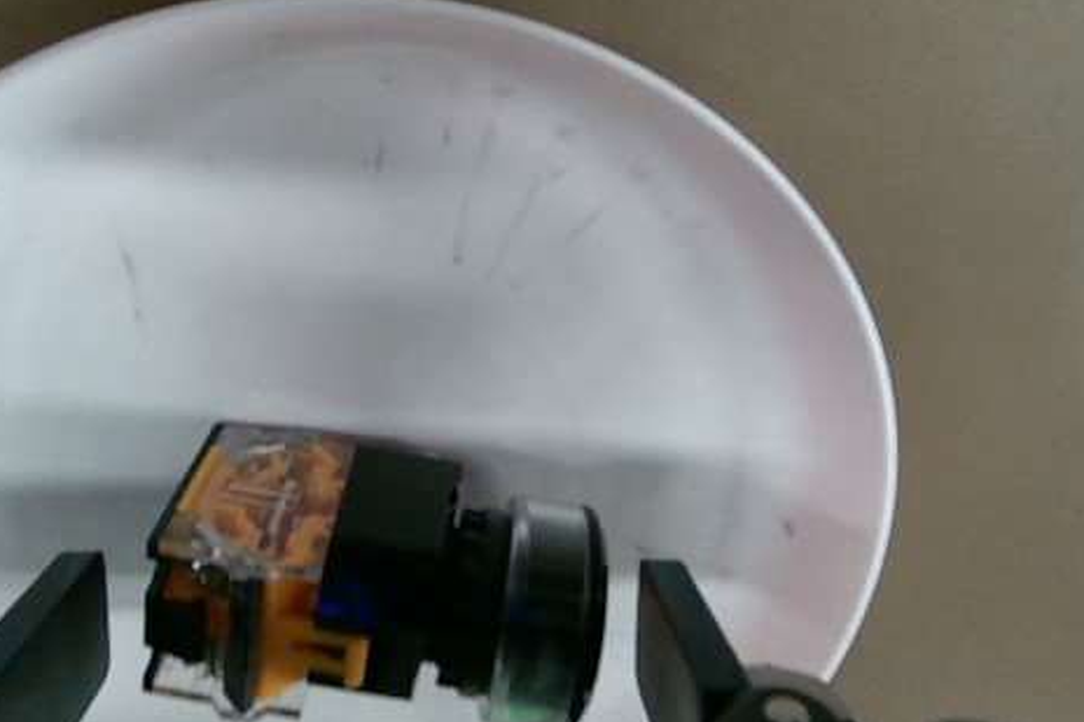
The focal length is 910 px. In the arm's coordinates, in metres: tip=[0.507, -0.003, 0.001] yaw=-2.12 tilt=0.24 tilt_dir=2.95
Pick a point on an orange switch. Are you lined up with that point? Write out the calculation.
Orange switch: at (367, 575)
Going straight down, the gripper lands at: (379, 558)
Error right in the picture ≈ -0.003 m
Error up in the picture ≈ 0.024 m
Picture right, in the arm's axes = (cos(yaw), sin(yaw)) = (cos(-2.12), sin(-2.12)) = (-0.522, -0.853)
Picture up, in the arm's axes = (-sin(yaw), cos(yaw)) = (0.853, -0.522)
Move = error right × picture right + error up × picture up = -0.003 × (-0.522, -0.853) + 0.024 × (0.853, -0.522) = (0.022, -0.010) m
Target = tip + move = (0.507, -0.003) + (0.022, -0.010) = (0.529, -0.013) m
Length of the move = √(0.022² + (-0.010)²) = 0.024 m
Lined up (within 0.02 m)? 0.024 ≥ 0.02, so no
